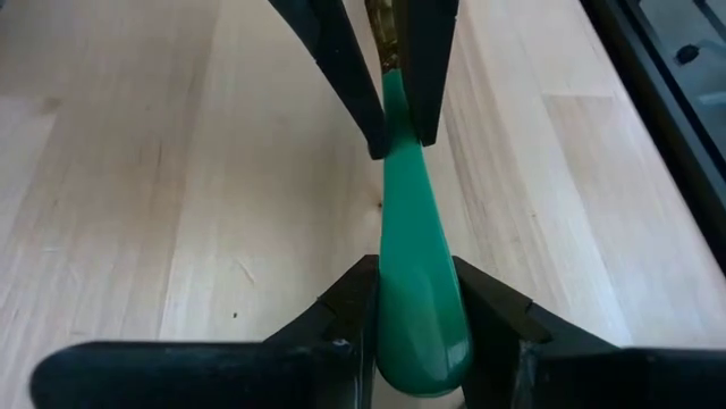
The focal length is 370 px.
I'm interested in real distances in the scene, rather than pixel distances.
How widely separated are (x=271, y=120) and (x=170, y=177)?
0.139 feet

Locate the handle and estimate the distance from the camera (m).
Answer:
[420,324], 0.081 m

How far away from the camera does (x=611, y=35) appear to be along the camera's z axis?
19.2 centimetres

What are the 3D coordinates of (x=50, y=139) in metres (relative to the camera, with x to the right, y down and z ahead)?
(-0.111, -0.024, 0.127)

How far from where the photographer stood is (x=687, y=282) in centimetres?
13.6

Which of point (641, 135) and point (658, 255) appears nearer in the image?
point (658, 255)

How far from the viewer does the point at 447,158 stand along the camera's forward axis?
0.481ft

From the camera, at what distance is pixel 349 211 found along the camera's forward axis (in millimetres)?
130

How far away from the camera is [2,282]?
105 millimetres

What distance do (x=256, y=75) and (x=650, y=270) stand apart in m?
0.17

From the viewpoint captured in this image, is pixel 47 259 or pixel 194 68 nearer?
pixel 47 259

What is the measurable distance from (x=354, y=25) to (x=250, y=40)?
0.05 meters

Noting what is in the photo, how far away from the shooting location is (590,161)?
157 mm

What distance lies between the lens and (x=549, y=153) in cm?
15.5

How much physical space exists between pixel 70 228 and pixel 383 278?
0.10m

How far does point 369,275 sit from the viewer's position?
90mm

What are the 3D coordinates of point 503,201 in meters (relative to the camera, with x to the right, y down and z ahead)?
(0.053, -0.003, 0.141)

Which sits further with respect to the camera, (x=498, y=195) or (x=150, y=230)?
(x=498, y=195)
